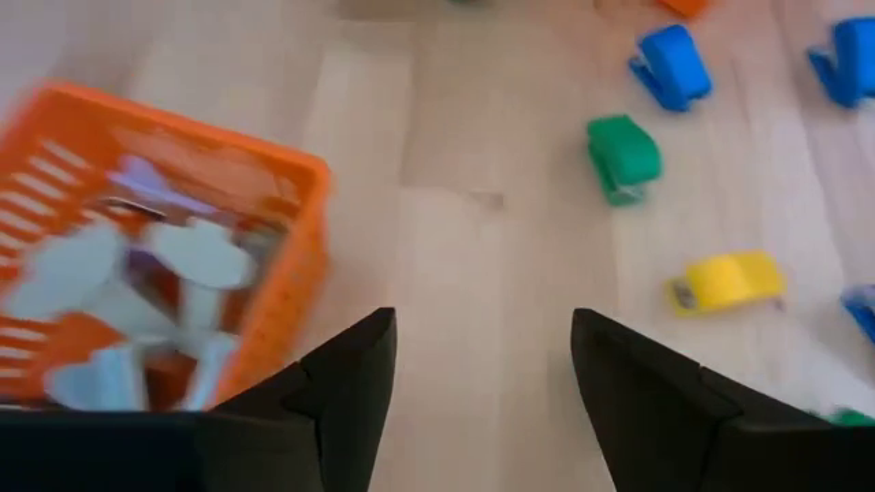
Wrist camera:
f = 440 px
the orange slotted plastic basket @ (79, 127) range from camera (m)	0.160
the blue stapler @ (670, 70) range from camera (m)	0.200
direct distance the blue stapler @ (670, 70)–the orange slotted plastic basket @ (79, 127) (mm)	243
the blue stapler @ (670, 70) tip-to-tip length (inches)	1.5
